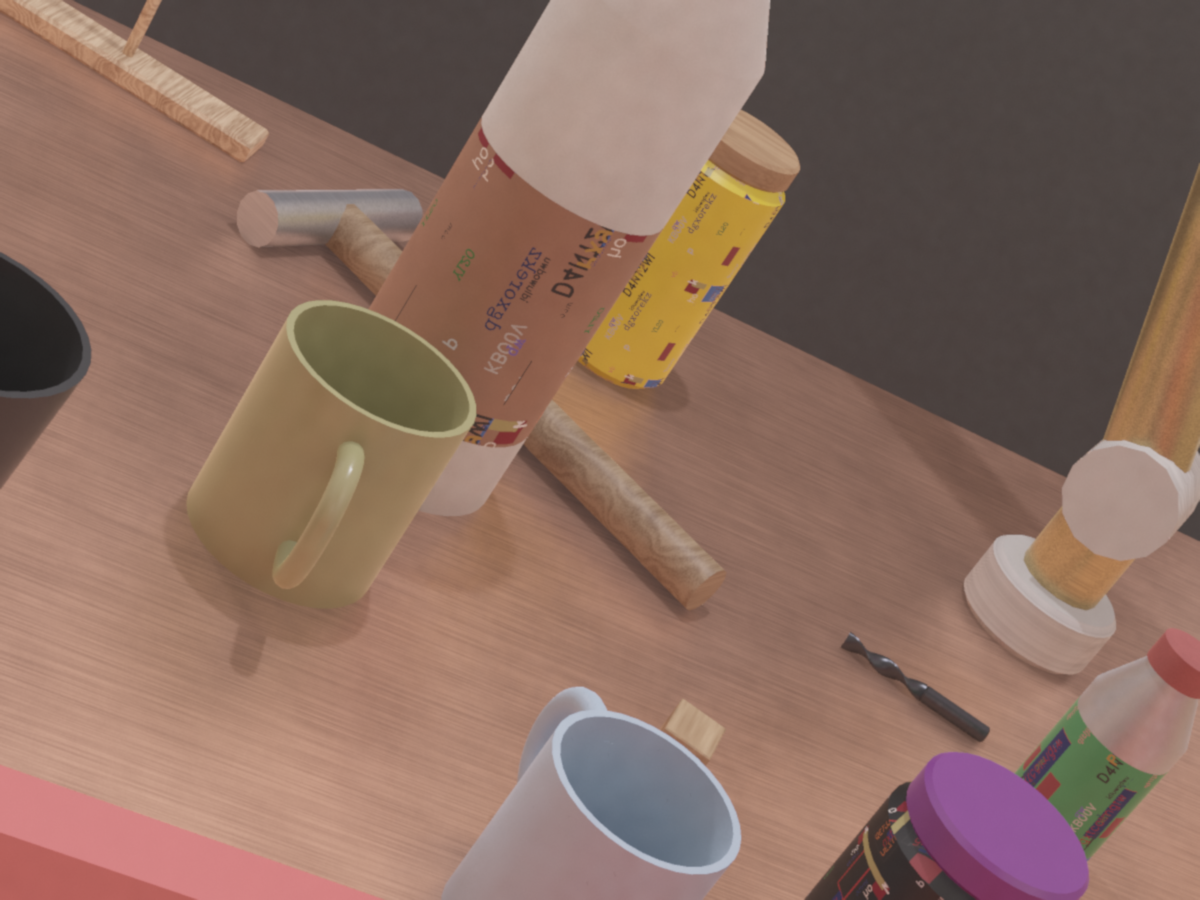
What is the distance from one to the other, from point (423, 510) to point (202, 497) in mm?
127

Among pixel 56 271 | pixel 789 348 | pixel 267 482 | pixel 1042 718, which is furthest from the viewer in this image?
pixel 789 348

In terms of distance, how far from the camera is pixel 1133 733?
936 mm

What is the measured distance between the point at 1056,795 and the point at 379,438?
0.35 meters

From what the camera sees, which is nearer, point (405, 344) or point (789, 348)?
point (405, 344)

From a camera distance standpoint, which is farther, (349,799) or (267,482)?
(267,482)

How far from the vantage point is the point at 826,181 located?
1.56 m

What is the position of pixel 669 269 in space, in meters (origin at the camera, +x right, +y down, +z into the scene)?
(0.035, -0.091, 1.109)

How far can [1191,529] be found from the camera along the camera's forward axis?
1758 millimetres

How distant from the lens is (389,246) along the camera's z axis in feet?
3.52

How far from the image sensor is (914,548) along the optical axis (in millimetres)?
1186

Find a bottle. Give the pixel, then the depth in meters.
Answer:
(1119,739), 0.939 meters

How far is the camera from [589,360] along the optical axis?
1.14 meters

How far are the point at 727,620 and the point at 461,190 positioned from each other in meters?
0.25

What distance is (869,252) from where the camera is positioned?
1.59 m

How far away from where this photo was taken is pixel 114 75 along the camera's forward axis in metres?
1.11

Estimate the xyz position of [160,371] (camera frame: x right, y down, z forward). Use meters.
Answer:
(-0.185, -0.033, 0.923)

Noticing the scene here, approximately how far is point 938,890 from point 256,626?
0.27 meters
